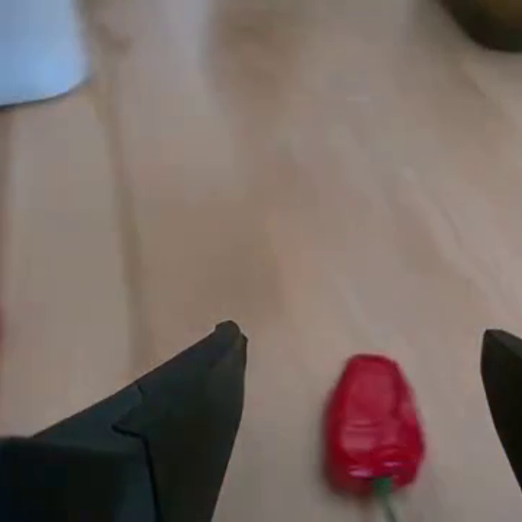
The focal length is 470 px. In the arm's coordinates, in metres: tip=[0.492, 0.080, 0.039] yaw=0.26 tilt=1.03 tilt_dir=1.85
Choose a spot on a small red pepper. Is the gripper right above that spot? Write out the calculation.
Small red pepper: at (376, 448)
Where the gripper would land: (368, 381)
Error right in the image ≈ 0.002 m
Error up in the image ≈ -0.017 m
Image right, in the arm's axes = (cos(yaw), sin(yaw)) = (cos(0.26), sin(0.26)) = (0.966, 0.257)
Image up, in the arm's axes = (-sin(yaw), cos(yaw)) = (-0.257, 0.966)
Move = error right × image right + error up × image up = 0.002 × (0.966, 0.257) + (-0.017) × (-0.257, 0.966) = (0.006, -0.016) m
New position = tip + move = (0.492, 0.080) + (0.006, -0.016) = (0.498, 0.064) m
Length of the move = √(0.006² + (-0.016)²) = 0.017 m
Lined up (within 0.02 m)? 0.017 < 0.02, so yes
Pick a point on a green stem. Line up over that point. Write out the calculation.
Green stem: at (383, 483)
Where the gripper would land: (368, 381)
Error right in the image ≈ 0.003 m
Error up in the image ≈ -0.024 m
Image right, in the arm's axes = (cos(yaw), sin(yaw)) = (cos(0.26), sin(0.26)) = (0.966, 0.257)
Image up, in the arm's axes = (-sin(yaw), cos(yaw)) = (-0.257, 0.966)
Move = error right × image right + error up × image up = 0.003 × (0.966, 0.257) + (-0.024) × (-0.257, 0.966) = (0.009, -0.022) m
New position = tip + move = (0.492, 0.080) + (0.009, -0.022) = (0.501, 0.058) m
Length of the move = √(0.009² + (-0.022)²) = 0.024 m
Already lined up (within 0.02 m)? 0.024 ≥ 0.02, so no
